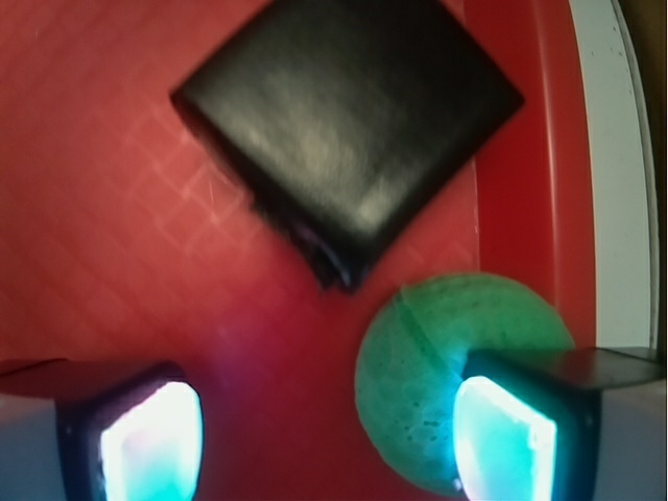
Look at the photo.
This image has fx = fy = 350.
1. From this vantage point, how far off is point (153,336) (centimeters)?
7.9 centimeters
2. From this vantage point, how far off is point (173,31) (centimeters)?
7.7 centimeters
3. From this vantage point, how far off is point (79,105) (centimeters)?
7.6 centimeters
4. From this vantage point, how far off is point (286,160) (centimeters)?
6.0 centimeters
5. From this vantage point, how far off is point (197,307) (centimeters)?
8.0 centimeters
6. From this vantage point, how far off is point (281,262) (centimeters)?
8.1 centimeters
